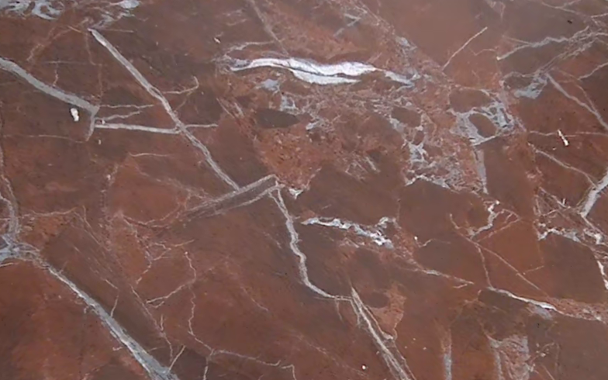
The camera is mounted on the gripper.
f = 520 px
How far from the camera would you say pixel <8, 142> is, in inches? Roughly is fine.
12 in
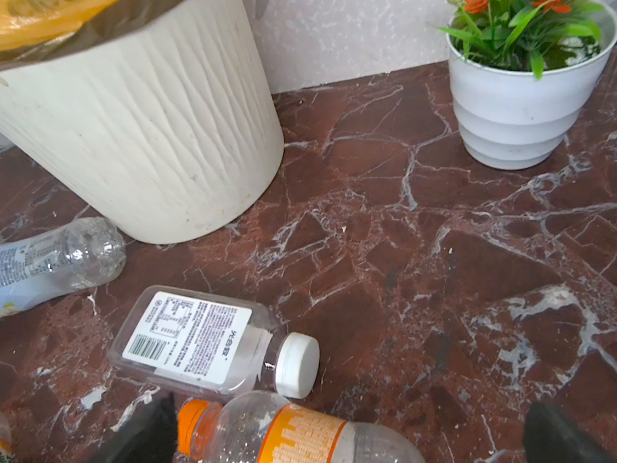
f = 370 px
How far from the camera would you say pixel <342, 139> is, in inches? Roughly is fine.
17 in
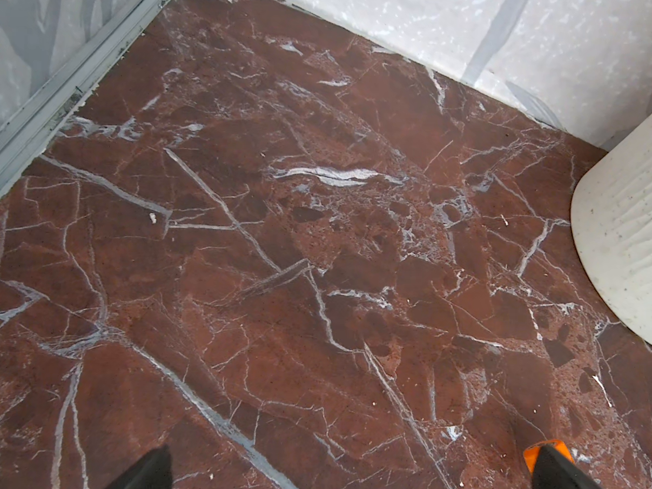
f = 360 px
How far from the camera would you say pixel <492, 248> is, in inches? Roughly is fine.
14 in
